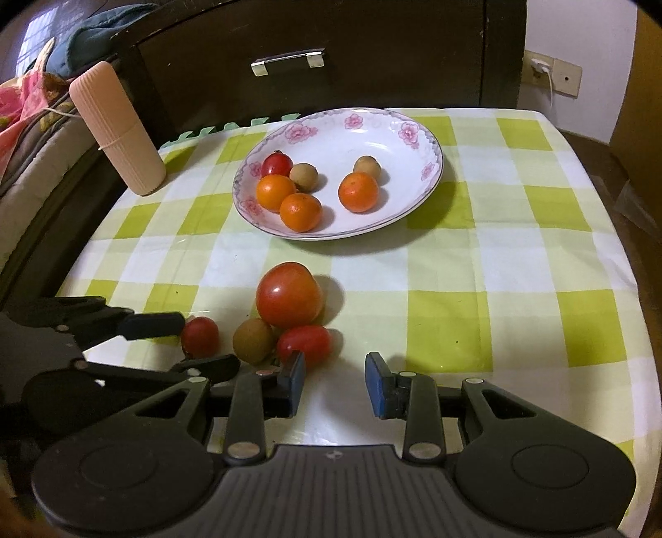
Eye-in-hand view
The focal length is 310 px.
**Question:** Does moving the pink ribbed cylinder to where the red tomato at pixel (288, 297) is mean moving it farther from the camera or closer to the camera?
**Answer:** closer

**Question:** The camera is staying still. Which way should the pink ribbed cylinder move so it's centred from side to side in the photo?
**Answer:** right

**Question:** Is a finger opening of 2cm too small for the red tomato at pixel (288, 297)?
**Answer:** yes

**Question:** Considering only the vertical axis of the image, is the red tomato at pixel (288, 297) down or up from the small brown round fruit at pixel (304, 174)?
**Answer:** down

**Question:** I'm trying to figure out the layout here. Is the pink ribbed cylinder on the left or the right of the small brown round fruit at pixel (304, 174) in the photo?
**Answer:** left

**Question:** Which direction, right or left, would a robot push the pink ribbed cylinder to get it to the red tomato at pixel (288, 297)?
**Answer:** right

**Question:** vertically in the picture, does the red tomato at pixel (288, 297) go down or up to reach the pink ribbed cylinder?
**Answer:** up

